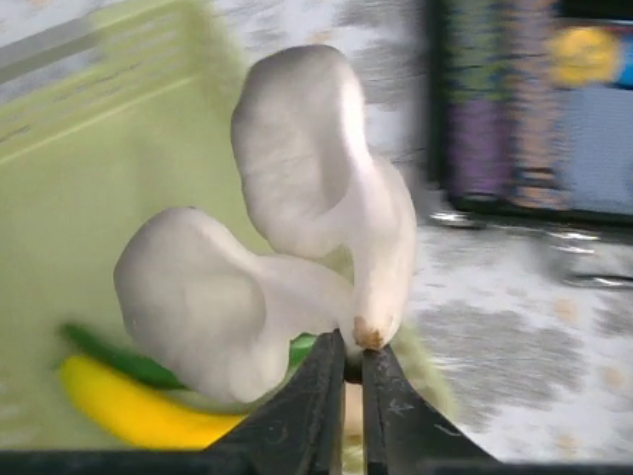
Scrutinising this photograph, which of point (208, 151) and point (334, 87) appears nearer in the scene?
point (334, 87)

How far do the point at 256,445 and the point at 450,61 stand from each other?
39.7 centimetres

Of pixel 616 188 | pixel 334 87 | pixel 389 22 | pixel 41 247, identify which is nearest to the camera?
pixel 334 87

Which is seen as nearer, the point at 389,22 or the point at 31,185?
the point at 31,185

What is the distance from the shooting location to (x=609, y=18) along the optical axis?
48.2cm

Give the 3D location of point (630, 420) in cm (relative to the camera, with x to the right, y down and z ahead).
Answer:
(22.5, 13.1, 42.3)

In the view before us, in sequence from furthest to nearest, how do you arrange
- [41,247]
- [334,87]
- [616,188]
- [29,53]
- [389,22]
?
[389,22] → [616,188] → [41,247] → [29,53] → [334,87]

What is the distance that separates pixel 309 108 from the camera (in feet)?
0.486

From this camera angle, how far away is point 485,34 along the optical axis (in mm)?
435

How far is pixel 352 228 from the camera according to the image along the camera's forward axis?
0.149 meters

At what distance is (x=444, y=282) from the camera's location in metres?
0.431

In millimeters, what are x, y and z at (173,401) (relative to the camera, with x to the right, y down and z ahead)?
(-82, 95, 362)

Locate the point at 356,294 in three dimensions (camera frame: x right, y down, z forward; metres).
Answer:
(0.010, 0.013, 0.146)

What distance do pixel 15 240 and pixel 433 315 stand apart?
272mm

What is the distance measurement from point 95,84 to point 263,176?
28.9 cm

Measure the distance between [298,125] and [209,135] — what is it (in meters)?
0.293

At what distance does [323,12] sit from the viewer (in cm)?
47.3

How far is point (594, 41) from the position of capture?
1.537 ft

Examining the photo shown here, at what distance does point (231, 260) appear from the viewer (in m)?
0.169

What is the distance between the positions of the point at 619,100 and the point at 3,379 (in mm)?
456

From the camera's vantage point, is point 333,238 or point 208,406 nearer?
point 333,238

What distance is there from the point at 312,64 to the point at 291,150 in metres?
0.020

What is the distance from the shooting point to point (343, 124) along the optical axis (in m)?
0.147
